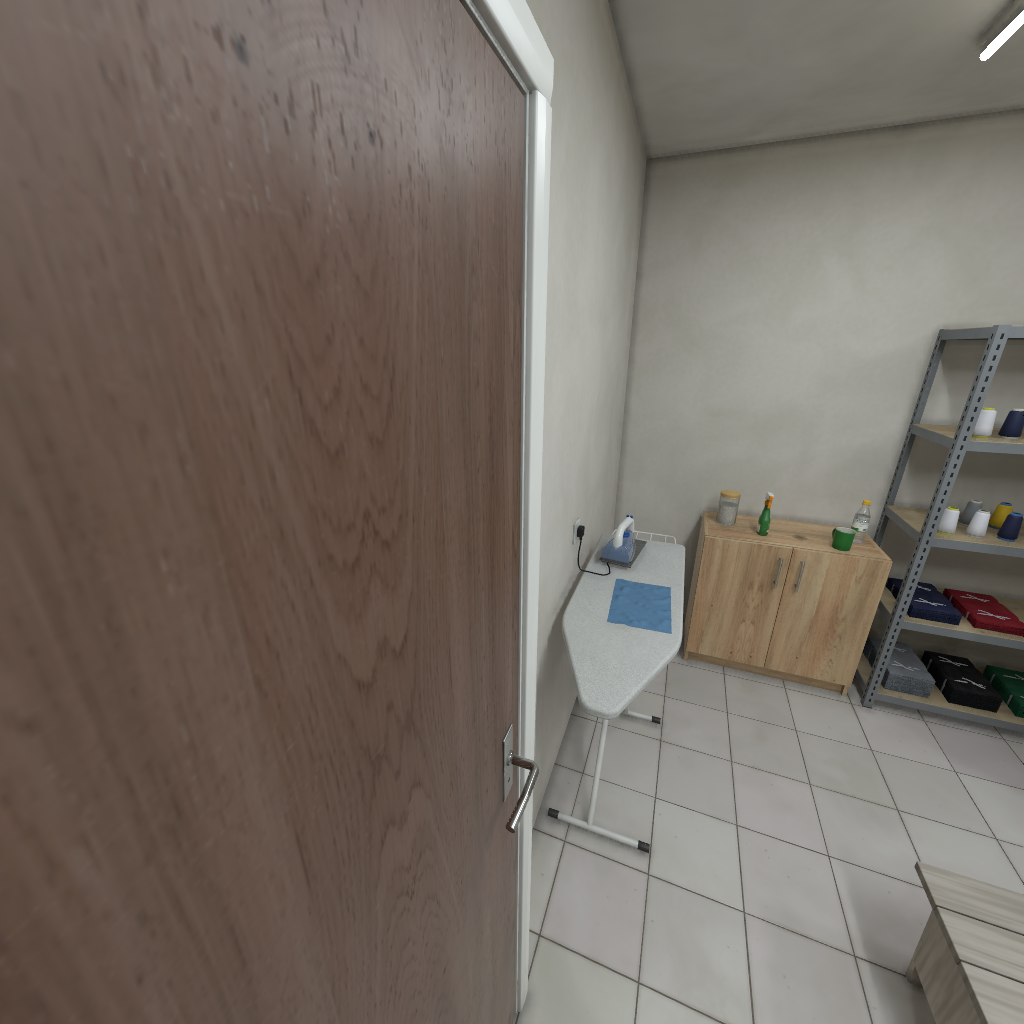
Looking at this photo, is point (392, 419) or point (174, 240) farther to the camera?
point (392, 419)

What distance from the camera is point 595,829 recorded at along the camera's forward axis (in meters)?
1.656

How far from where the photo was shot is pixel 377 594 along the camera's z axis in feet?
1.216

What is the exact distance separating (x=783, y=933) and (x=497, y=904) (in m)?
1.148

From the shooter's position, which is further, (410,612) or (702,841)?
(702,841)

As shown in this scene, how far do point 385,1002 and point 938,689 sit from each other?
2913mm

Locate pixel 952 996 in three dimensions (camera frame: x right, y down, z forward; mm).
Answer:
(1083, 1191, 1085)

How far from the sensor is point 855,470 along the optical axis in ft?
7.602

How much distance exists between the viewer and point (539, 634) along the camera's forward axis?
1389 mm

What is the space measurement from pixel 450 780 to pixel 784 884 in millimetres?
1660

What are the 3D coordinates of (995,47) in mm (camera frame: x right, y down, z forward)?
(1407, -1351, 1284)

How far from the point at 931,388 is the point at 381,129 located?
2.772m

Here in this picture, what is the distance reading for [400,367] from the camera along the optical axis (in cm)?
36.0

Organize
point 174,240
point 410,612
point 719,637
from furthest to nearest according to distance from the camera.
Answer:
point 719,637 → point 410,612 → point 174,240

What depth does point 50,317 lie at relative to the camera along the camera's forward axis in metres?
0.161

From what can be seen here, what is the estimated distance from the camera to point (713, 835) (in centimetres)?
165.8

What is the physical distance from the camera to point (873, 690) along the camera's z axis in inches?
87.04

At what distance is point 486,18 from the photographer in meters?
0.406

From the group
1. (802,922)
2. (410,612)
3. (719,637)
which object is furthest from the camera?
(719,637)

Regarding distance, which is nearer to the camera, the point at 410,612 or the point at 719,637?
the point at 410,612

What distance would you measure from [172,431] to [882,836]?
97.09 inches

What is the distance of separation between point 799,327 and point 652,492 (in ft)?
3.657

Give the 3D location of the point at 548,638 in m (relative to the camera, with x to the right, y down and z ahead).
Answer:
(0.125, 0.435, 1.516)
